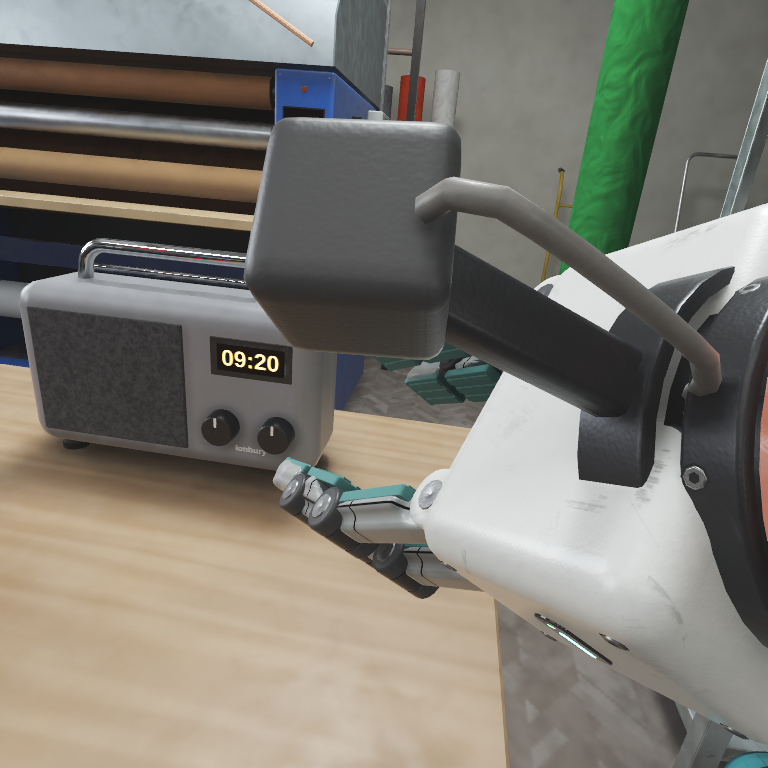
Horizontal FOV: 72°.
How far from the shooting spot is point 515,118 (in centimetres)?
358.1

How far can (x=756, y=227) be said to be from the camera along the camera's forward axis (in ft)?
0.307

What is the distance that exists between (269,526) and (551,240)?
387 mm

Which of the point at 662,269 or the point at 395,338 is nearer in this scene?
the point at 395,338

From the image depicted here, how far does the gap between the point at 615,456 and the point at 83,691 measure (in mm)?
302

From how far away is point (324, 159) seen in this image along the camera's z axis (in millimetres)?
61

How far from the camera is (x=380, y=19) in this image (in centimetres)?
203.6

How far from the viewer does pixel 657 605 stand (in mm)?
69

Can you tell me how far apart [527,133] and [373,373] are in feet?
6.900

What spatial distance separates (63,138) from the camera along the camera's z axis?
1861 mm

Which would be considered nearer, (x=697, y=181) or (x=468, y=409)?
(x=468, y=409)

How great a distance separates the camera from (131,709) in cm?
26.1

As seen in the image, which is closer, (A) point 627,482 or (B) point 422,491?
(A) point 627,482

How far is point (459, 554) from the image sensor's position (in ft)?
0.339

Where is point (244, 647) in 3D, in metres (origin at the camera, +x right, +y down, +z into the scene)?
(-0.080, 0.150, 0.300)

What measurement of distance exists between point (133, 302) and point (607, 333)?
0.410 meters

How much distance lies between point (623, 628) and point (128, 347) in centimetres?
42.7

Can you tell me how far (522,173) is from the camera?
369.3cm

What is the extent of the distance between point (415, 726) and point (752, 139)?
113.6 cm

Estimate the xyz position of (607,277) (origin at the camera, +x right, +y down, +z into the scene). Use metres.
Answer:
(0.024, -0.011, 0.055)

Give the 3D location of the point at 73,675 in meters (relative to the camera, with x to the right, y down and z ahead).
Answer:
(-0.163, 0.153, 0.275)

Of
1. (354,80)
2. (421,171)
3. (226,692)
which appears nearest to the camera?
(421,171)

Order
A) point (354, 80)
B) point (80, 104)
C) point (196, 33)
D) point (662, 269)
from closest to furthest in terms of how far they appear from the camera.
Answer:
point (662, 269)
point (196, 33)
point (354, 80)
point (80, 104)
